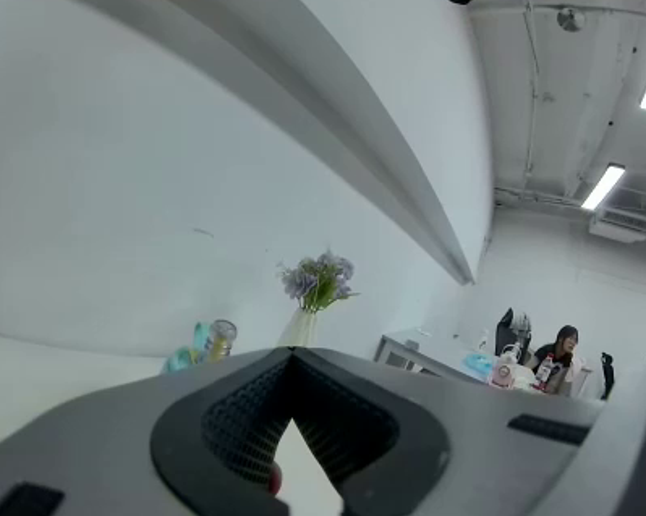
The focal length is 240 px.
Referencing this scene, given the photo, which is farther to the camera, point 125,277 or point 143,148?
point 125,277

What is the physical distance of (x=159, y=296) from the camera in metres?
0.41

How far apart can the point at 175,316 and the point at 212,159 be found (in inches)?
13.01

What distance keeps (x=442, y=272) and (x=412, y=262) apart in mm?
928

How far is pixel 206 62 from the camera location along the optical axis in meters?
0.33

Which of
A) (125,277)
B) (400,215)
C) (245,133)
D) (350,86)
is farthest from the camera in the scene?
(400,215)

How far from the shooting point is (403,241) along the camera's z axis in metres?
1.23

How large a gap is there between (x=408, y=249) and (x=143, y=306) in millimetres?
1235

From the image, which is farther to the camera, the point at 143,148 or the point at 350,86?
the point at 350,86

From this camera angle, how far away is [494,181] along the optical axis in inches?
130.67

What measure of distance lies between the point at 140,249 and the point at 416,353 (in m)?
1.35

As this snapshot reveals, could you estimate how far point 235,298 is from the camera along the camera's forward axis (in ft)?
1.81

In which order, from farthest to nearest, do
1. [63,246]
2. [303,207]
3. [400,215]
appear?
[400,215]
[303,207]
[63,246]

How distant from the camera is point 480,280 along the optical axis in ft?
12.91

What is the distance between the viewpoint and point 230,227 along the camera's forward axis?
1.603ft

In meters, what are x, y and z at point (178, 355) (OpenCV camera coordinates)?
(-0.155, 0.112, 0.236)

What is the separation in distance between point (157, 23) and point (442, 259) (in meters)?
2.21

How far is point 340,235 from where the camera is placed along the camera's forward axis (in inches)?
31.37

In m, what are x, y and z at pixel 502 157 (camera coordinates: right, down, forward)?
(2.362, -1.221, 2.691)

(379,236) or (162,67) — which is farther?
(379,236)

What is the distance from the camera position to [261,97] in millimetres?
443

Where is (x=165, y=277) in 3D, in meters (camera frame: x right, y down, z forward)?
(-0.298, 0.043, 0.412)

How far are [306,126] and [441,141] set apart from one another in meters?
0.64
